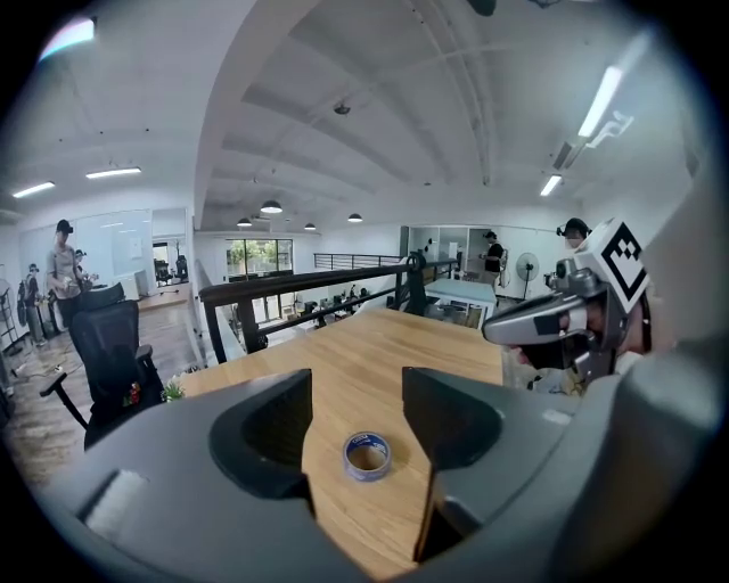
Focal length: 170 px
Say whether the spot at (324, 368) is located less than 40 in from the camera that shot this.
Yes.
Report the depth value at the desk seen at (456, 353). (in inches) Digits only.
25.0
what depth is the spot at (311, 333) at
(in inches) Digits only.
31.7
